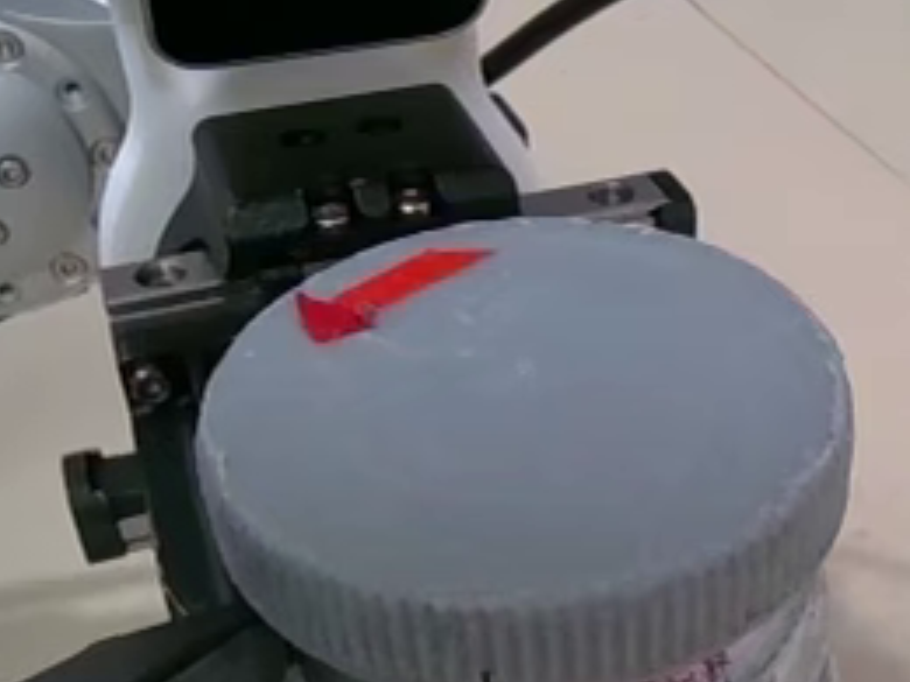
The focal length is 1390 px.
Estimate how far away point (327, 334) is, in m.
0.111
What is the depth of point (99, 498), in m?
0.177
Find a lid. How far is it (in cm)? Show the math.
Position in the image: (526, 456)
Edges: (201, 458), (848, 458)
Apparent span = 848 - 201 = 647 px
Actual span: about 4.7 cm
Distance from the camera = focal length * actual span / apparent span = 1390 * 4.7 / 647 = 10.1 cm
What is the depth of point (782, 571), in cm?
9.6
